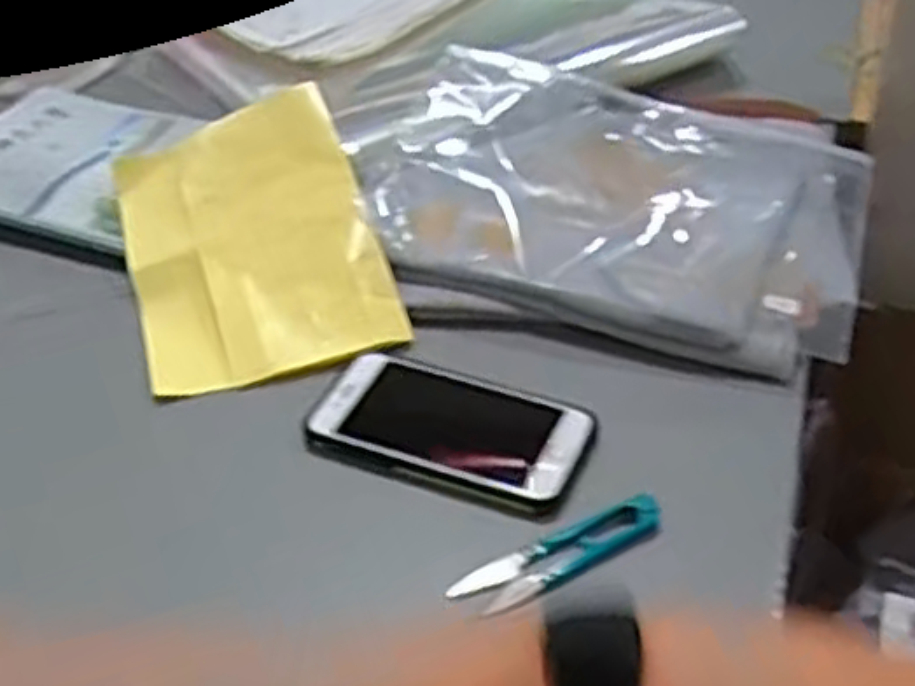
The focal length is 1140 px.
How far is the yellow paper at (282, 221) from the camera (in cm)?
66.1
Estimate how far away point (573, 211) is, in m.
0.660
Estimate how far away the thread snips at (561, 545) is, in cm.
52.9
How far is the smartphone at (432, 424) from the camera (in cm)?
58.4
